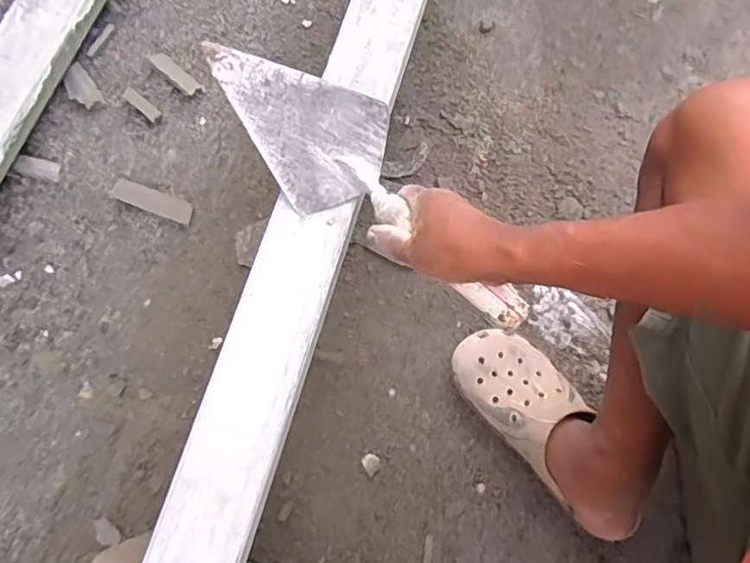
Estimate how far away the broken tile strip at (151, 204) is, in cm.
74.0
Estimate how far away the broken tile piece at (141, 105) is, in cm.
77.9
